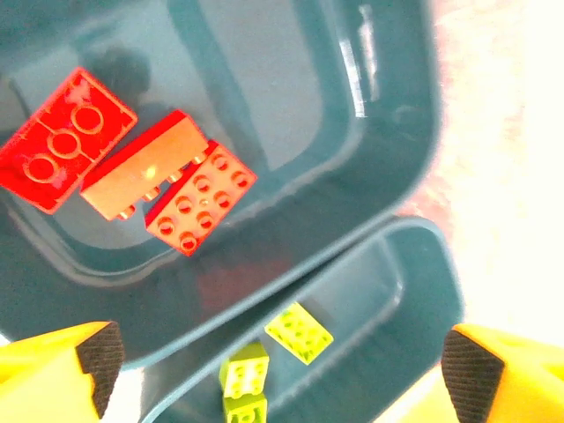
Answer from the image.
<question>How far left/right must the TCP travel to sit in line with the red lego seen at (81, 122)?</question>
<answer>Best guess: 3.7 in left.</answer>
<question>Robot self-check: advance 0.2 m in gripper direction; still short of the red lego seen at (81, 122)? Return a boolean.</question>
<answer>False</answer>
